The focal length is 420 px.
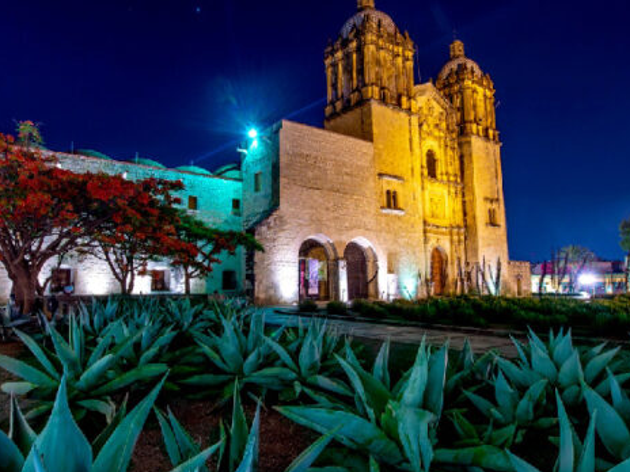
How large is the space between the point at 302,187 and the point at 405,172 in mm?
6391

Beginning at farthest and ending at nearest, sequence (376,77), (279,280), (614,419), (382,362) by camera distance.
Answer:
(376,77), (279,280), (382,362), (614,419)

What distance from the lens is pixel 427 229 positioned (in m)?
22.2

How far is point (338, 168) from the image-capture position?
1871 centimetres

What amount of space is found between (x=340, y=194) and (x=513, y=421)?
1659cm

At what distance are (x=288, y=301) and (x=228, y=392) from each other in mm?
14195

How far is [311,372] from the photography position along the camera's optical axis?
9.48ft

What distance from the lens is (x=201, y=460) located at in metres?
0.95

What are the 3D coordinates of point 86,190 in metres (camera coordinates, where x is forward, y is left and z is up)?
(6.93, 3.90, 0.78)

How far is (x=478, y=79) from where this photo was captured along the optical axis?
26.3 m

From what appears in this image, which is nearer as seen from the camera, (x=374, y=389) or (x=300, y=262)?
(x=374, y=389)

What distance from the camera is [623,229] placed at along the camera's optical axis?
2648 cm

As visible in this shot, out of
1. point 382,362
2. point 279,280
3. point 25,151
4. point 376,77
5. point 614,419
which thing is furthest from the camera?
point 376,77

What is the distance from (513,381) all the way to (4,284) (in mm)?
18884

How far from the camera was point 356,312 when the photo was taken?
427 inches

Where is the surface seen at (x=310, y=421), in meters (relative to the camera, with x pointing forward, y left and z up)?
(1.87, 0.02, -0.81)

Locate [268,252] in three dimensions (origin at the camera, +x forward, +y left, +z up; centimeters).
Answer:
(1633, 185, -64)

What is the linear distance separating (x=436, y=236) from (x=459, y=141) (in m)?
6.74

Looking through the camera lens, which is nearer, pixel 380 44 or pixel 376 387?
pixel 376 387

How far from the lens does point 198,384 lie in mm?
2961

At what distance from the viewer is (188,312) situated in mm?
4925

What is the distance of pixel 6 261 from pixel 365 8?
21.2 meters

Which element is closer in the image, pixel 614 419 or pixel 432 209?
pixel 614 419
